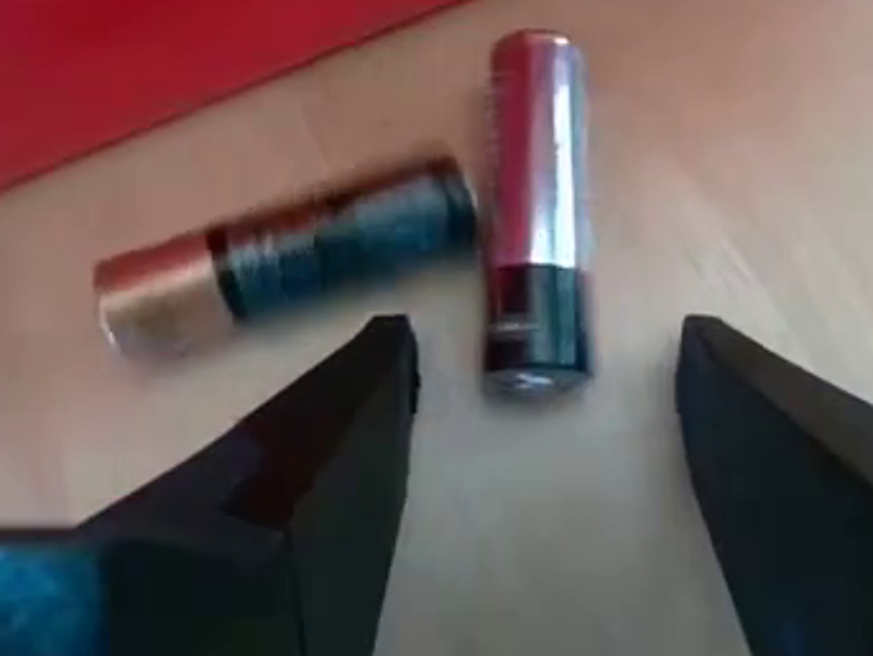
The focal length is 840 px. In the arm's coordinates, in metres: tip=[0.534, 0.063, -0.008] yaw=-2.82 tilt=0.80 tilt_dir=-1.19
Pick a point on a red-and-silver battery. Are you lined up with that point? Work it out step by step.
Red-and-silver battery: pixel (532, 208)
Spot straight below the gripper: (554, 358)
Gap right in the picture ≈ -0.002 m
Gap up in the picture ≈ 0.015 m
Picture right, in the arm's axes = (cos(yaw), sin(yaw)) = (cos(-2.82), sin(-2.82)) = (-0.949, -0.316)
Picture up, in the arm's axes = (-sin(yaw), cos(yaw)) = (0.316, -0.949)
Move = gap right × picture right + gap up × picture up = -0.002 × (-0.949, -0.316) + 0.015 × (0.316, -0.949) = (0.007, -0.014) m
Goal = tip + move = (0.534, 0.063) + (0.007, -0.014) = (0.541, 0.049) m
Length of the move = √(0.007² + (-0.014)²) = 0.016 m
Lined up (within 0.02 m)? 0.016 < 0.02, so yes
